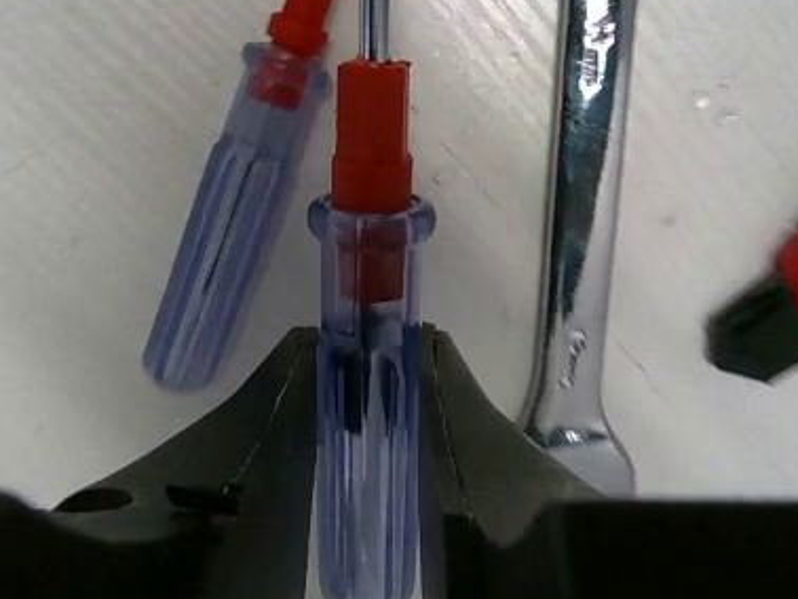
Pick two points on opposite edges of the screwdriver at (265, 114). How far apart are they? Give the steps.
Real size ≈ 1.5 cm
Opposite edges: (232, 103), (308, 128)
Apparent size = √((308 - 232)² + (128 - 103)²) = 80 px
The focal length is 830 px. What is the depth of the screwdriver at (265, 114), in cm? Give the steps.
Distance = focal length × real size / apparent size = 830 × 1.5 / 80 = 15.6 cm
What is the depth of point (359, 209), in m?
0.131
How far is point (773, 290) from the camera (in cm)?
16.8
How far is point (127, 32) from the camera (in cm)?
15.2
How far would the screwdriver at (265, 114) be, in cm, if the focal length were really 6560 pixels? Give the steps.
Distance = focal length × real size / apparent size = 6560 × 1.5 / 80 = 123.0 cm
